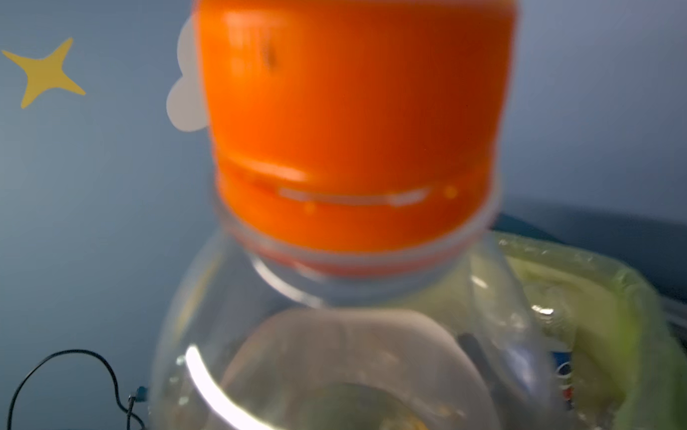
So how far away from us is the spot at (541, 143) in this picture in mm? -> The depth is 456 millimeters.
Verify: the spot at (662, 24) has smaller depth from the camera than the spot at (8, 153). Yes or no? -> yes
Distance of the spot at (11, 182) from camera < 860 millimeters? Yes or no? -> yes
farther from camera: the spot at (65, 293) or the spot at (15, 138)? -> the spot at (65, 293)
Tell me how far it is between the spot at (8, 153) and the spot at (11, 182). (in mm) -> 39 millimeters or so.
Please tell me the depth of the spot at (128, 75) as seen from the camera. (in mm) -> That's 498 millimeters.
